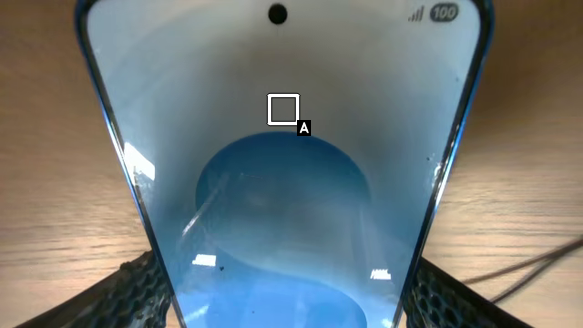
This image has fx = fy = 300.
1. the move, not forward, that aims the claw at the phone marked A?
To aim the arm at the phone marked A, jog it 4 mm to the left and 26 mm up.
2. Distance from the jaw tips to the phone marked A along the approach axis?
Counting only the direction the gripper points, the phone marked A is ahead of the jaw tips by 94 mm.
